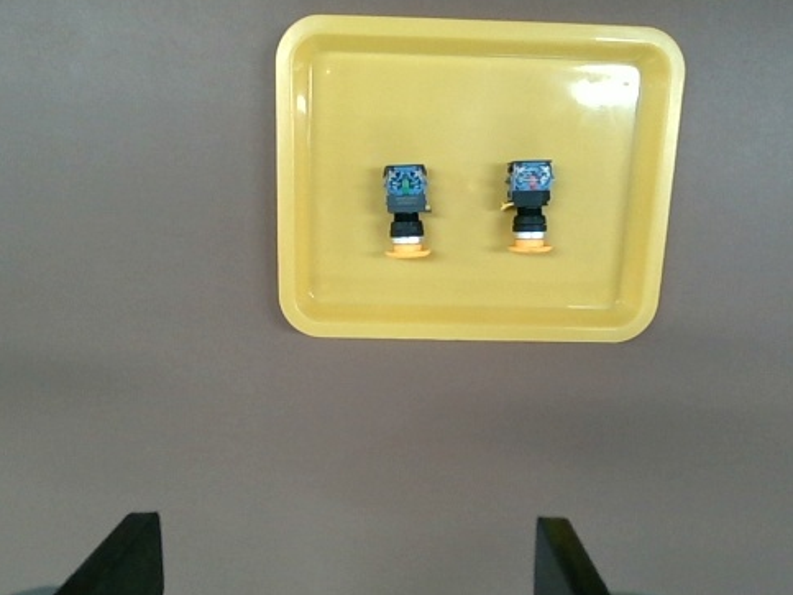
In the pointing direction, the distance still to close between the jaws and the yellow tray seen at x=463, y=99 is 0.403m.
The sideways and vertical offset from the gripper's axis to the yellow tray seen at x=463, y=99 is 0.072m to the right and 0.186m up.
